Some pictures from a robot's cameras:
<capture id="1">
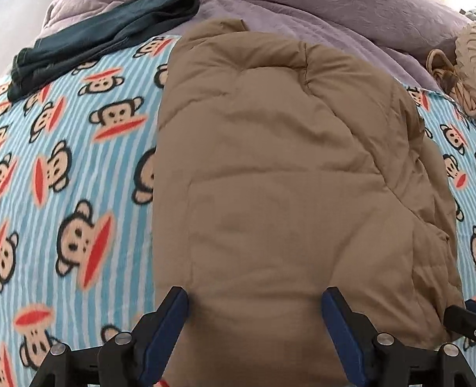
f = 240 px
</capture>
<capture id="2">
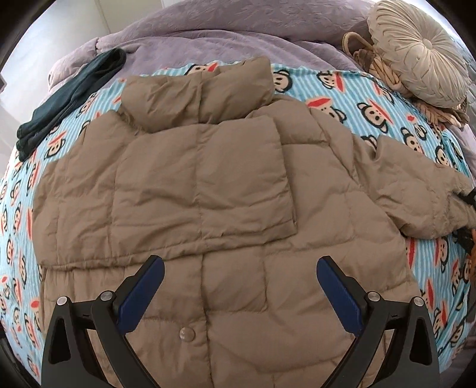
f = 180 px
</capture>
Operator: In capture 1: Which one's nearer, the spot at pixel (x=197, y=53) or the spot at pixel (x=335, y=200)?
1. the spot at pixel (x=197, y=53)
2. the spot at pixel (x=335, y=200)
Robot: 2.
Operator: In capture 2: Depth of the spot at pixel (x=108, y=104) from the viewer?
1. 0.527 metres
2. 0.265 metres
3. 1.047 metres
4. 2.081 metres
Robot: 2.
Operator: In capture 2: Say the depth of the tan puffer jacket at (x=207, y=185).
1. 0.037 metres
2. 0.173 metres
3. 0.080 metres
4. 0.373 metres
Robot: 2.
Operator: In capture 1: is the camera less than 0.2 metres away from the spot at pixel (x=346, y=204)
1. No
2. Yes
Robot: 2.
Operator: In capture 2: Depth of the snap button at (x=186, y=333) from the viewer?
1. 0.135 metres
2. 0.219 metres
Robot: 1.
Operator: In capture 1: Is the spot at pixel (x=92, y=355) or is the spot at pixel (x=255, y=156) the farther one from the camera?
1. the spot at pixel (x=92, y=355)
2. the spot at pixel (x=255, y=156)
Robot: 2.
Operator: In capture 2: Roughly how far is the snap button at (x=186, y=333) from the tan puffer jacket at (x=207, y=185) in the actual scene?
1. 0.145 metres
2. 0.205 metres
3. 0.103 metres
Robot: 1.
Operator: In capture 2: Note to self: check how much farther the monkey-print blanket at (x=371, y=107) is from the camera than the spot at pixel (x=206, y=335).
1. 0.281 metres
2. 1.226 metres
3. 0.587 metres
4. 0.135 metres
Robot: 4.
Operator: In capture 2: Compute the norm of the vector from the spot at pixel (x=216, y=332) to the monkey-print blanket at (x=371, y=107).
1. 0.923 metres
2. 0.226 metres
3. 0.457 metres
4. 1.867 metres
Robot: 3.
